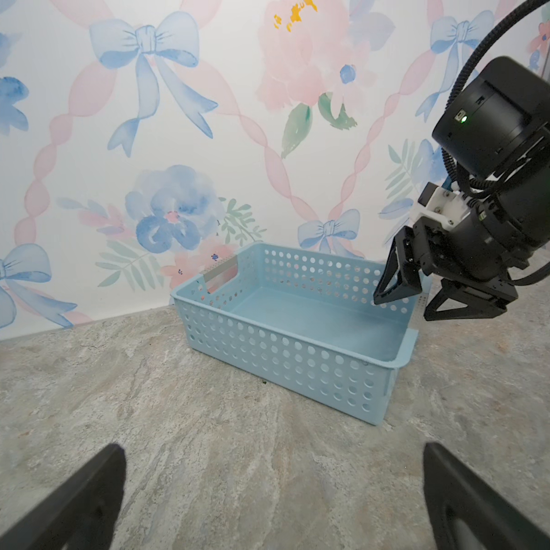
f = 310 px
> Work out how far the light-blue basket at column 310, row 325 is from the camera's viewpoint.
47.1 cm
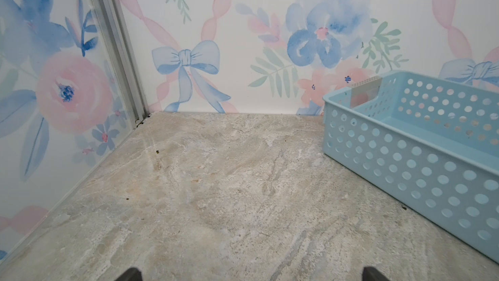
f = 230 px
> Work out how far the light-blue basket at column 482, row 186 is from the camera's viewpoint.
19.8 cm
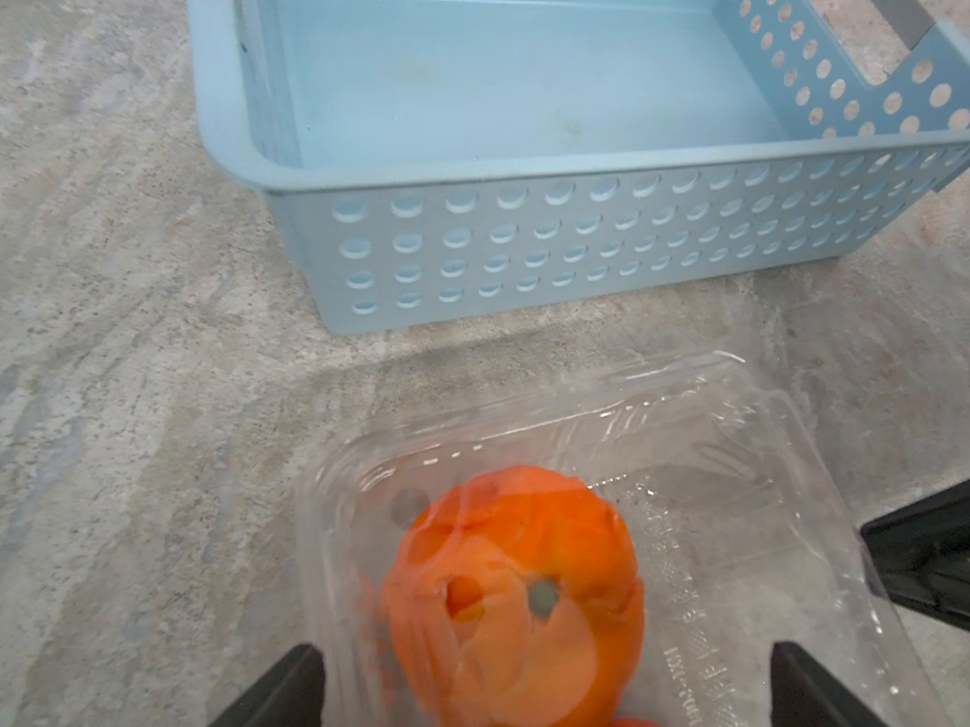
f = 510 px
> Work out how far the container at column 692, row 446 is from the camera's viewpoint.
20.8 cm
